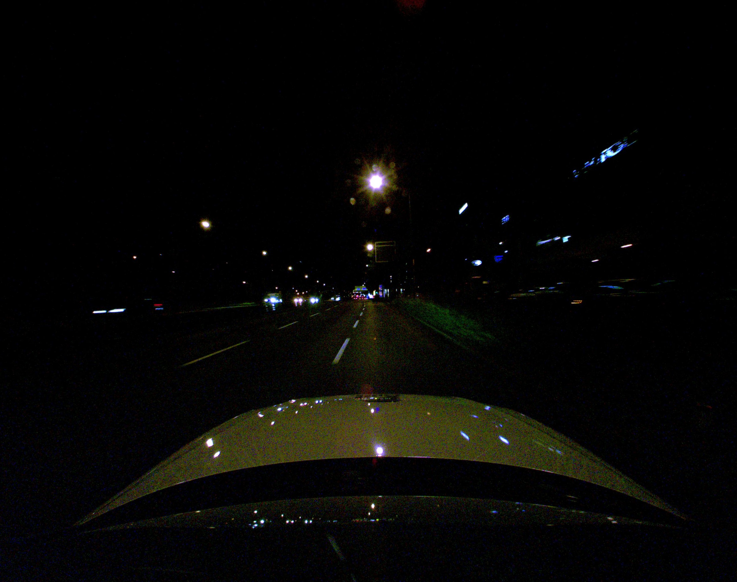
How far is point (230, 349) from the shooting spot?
752cm

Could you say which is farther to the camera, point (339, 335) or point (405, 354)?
point (339, 335)

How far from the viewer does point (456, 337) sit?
8211 millimetres

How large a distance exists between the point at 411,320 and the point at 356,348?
24.8ft

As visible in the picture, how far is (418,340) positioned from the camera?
8.55m

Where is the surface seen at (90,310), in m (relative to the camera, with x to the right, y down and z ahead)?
(-32.15, 2.33, 31.29)

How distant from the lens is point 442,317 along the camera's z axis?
1086 centimetres

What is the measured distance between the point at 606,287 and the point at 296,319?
49.9 feet

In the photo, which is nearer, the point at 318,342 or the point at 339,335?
the point at 318,342

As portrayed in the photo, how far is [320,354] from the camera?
6.85 metres

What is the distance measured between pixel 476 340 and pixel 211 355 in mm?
6772

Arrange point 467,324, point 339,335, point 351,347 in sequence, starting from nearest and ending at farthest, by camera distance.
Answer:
point 351,347
point 467,324
point 339,335

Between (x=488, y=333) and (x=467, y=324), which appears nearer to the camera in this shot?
(x=488, y=333)

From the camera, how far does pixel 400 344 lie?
788cm

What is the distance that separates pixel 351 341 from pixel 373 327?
3302mm

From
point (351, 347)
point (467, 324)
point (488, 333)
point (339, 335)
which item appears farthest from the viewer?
point (339, 335)

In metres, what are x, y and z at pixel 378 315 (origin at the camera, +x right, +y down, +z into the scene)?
(0.36, 1.70, 18.47)

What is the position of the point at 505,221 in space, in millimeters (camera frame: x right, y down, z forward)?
(3166, -1611, 6603)

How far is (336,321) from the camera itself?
48.3 ft

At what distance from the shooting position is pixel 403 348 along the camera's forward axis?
7.42m

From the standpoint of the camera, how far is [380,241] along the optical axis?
32.8 metres

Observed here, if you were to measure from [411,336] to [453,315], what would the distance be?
194cm

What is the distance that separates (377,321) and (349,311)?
894 cm
